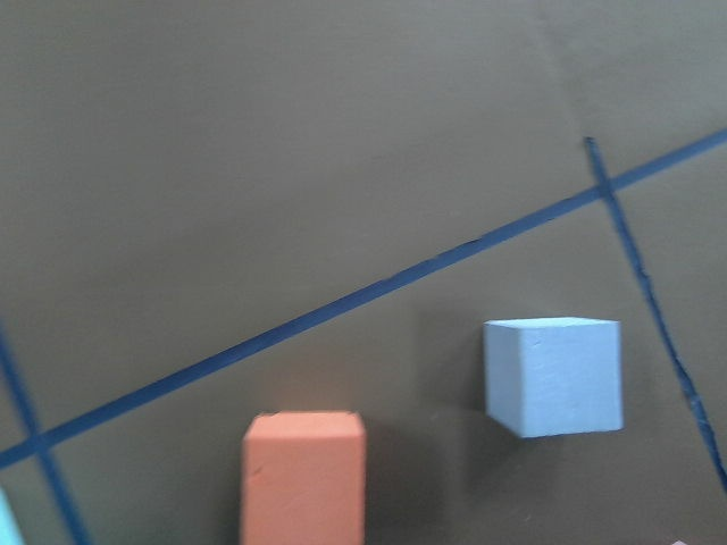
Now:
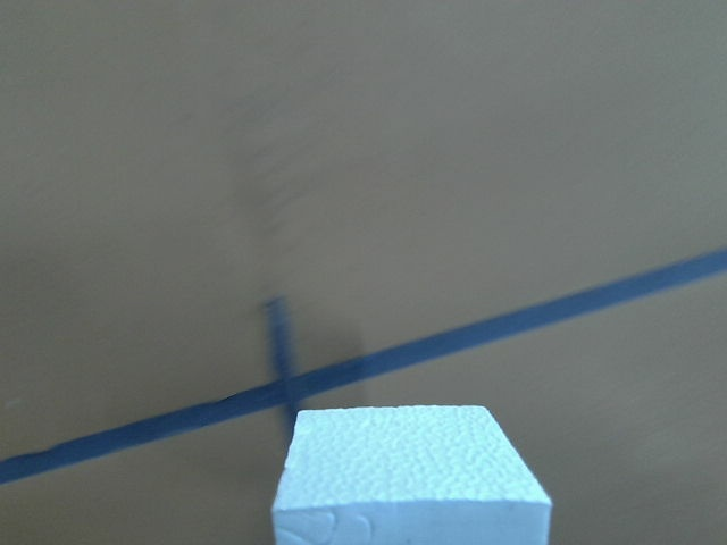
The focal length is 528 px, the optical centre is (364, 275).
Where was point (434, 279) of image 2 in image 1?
[660, 128]
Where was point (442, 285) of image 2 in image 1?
[664, 131]
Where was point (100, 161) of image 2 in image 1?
[472, 78]
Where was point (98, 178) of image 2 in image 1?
[472, 88]
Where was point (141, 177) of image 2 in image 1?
[495, 85]
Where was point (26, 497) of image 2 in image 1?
[454, 279]
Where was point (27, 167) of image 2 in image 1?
[432, 85]
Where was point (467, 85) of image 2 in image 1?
[660, 19]
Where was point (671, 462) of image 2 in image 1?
out of view
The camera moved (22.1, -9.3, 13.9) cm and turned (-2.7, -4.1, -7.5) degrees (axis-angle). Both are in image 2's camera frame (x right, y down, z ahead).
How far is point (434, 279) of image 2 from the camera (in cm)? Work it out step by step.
In image 1: (660, 128)
Lens distortion: small
Corrected for the turn = (660, 128) rotated by (2.7, 4.1, 7.5) degrees = (736, 139)
Shift in x = 736 - 434 = 302 px
Pixels from centre = 736 - 364 = 372 px
Depth = (focal length × move right - pixels from centre × move ahead) / shift = (528 × 22.1 - 372 × 13.9) / 302 = (11668.8 - 5170.8) / 302 = 6498 / 302 = 21.5 cm
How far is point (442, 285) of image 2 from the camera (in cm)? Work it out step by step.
In image 1: (664, 131)
Lens distortion: small
Corrected for the turn = (664, 131) rotated by (2.7, 4.1, 7.5) degrees = (740, 142)
Shift in x = 740 - 442 = 298 px
Pixels from centre = 740 - 364 = 376 px
Depth = (focal length × move right - pixels from centre × move ahead) / shift = (528 × 22.1 - 376 × 13.9) / 298 = (11668.8 - 5226.4) / 298 = 6442.4 / 298 = 21.6 cm
